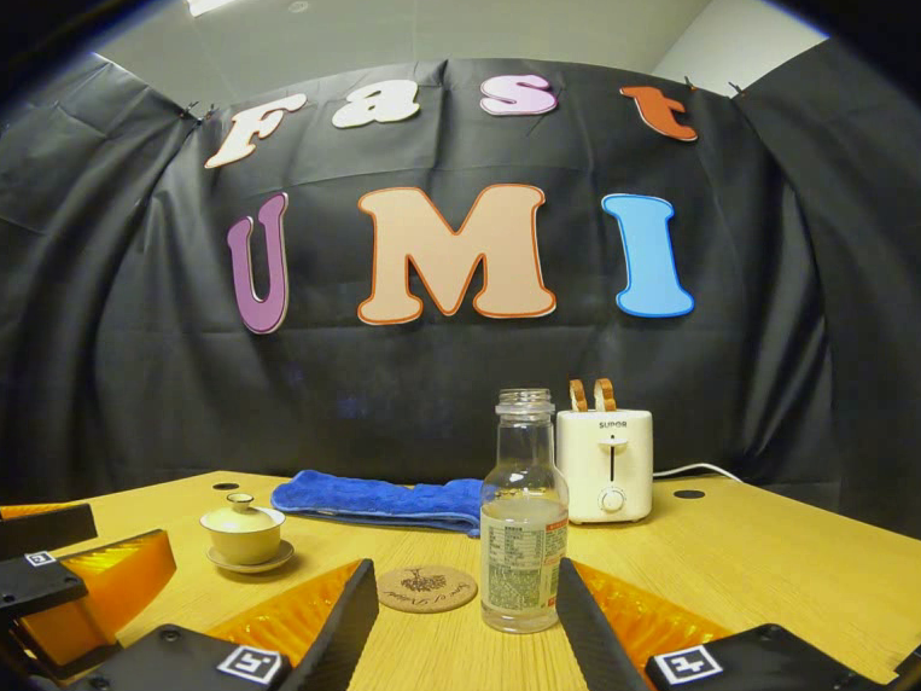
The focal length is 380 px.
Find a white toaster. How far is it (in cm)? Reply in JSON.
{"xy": [602, 436], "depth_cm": 51.8}
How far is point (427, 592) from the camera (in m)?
0.332
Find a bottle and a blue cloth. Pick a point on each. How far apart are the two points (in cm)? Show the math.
Bottle: pixel (523, 494), depth ~ 25.9 cm
Blue cloth: pixel (351, 500), depth ~ 54.7 cm
Gap across the image ~ 24.1 cm
Depth gap = 54.7 - 25.9 = 28.8 cm
Total distance = sqrt(gap across the image**2 + depth gap**2) = sqrt(24.1**2 + 28.8**2) = 37.6 cm
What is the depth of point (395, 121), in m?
0.763
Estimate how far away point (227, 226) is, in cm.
76.2
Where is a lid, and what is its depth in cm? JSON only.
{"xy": [238, 518], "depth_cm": 34.9}
